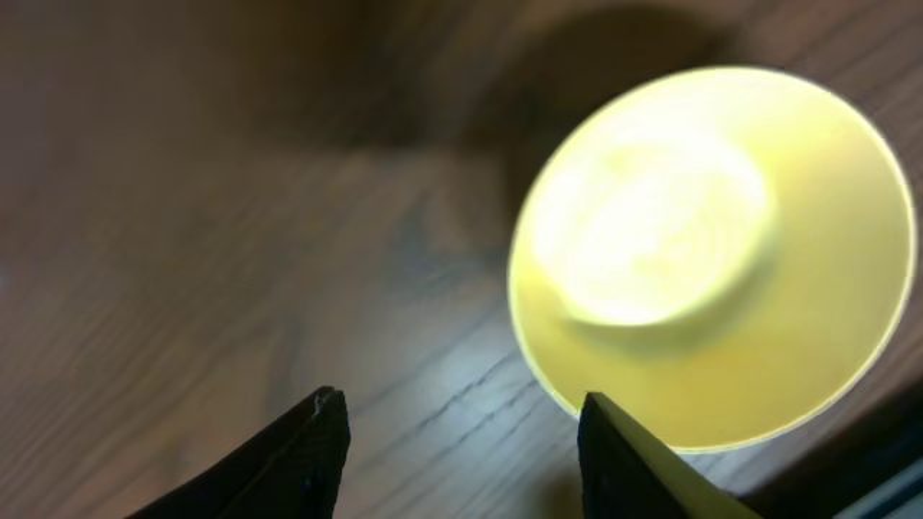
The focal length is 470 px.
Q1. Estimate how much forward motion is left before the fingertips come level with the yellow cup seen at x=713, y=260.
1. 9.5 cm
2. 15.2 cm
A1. 1

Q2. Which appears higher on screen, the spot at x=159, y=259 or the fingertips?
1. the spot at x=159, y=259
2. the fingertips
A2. 1

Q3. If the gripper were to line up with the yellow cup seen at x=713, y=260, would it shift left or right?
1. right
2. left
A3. 1

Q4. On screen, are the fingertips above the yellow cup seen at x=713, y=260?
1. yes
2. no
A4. 2

